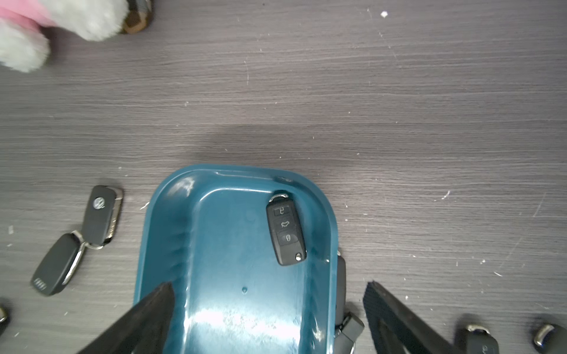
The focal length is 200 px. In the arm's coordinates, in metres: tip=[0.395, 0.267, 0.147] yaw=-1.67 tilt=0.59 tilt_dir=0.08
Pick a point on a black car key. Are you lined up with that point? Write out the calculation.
Black car key: at (288, 242)
Where the gripper would land: (289, 245)
Offset right in the image ≈ 0.000 m
Offset up in the image ≈ 0.002 m
Image right, in the arm's axes = (cos(yaw), sin(yaw)) = (cos(-1.67), sin(-1.67)) = (-0.099, -0.995)
Image up, in the arm's axes = (-sin(yaw), cos(yaw)) = (0.995, -0.099)
Move = offset right × image right + offset up × image up = 0.000 × (-0.099, -0.995) + 0.002 × (0.995, -0.099) = (0.002, 0.000) m
Target = tip + move = (0.395, 0.267) + (0.002, 0.000) = (0.397, 0.267) m
Length of the move = √(0.002² + 0.000²) = 0.002 m
Lined up (within 0.02 m)? 0.002 < 0.02, so yes
